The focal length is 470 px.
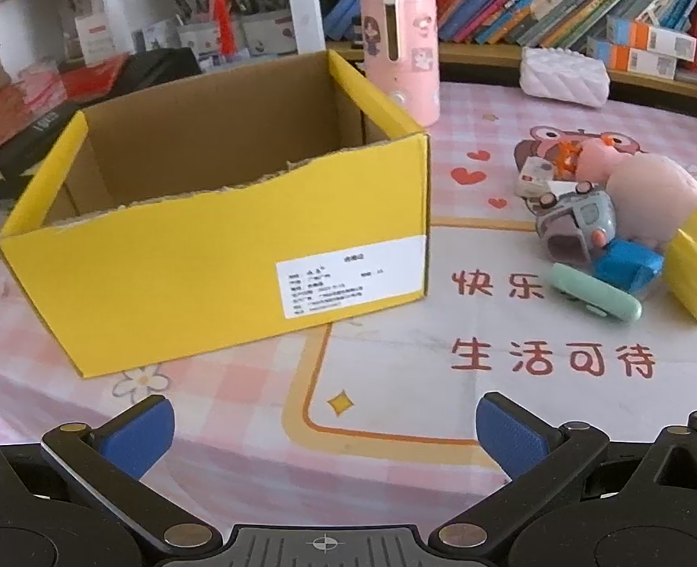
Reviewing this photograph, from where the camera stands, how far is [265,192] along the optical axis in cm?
22.4

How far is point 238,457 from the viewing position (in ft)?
0.77

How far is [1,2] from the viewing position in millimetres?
734

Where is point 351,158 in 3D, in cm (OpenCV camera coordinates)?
(0.2, -6.2, 22.7)

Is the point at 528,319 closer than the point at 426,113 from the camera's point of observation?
Yes

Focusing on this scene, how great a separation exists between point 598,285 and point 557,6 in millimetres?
566

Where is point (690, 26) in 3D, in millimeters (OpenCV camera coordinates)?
(565, -417, 528)

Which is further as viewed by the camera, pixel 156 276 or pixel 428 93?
pixel 428 93

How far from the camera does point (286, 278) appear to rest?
265 mm

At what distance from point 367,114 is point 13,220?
0.24 m

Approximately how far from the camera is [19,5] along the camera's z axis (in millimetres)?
790

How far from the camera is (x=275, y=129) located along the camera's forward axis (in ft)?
1.35

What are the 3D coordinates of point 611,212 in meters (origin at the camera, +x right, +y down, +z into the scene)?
(0.186, -0.050, 0.293)

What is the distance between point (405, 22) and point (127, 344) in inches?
15.45

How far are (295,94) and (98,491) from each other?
389 millimetres

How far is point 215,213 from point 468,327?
0.17 meters

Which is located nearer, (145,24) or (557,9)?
(557,9)

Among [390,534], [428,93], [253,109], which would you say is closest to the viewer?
[390,534]

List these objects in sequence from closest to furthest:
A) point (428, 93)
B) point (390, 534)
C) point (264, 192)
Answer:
1. point (390, 534)
2. point (264, 192)
3. point (428, 93)

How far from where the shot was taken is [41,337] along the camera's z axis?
12.08 inches

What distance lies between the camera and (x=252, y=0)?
777 millimetres

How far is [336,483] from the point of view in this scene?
0.23m

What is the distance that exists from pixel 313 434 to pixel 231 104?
294mm
